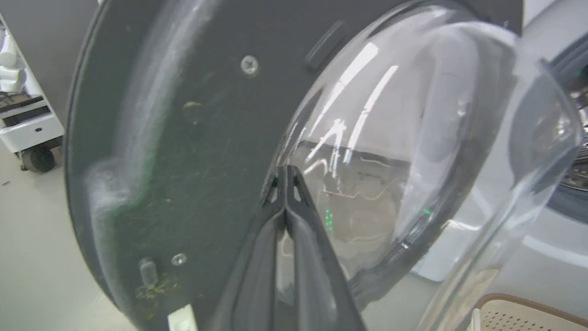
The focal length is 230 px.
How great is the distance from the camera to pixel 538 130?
0.32 metres

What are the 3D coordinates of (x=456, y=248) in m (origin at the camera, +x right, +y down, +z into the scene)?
(0.360, 0.190, 0.479)

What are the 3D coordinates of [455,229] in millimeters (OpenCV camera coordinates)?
(342, 143, 460)

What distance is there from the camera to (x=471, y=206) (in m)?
0.42

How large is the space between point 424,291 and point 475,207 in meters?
0.30

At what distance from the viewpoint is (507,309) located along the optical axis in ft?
1.30

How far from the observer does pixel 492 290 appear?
1.556 ft

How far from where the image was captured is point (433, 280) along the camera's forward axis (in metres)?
0.56

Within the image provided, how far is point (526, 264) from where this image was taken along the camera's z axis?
0.41m

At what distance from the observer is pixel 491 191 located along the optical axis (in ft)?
1.30

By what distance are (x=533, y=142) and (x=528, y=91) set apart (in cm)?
8.4

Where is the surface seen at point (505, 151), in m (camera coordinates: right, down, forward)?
(0.355, -0.015, 0.360)

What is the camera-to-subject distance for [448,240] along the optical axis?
1.586 ft

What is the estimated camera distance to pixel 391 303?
56.3 cm
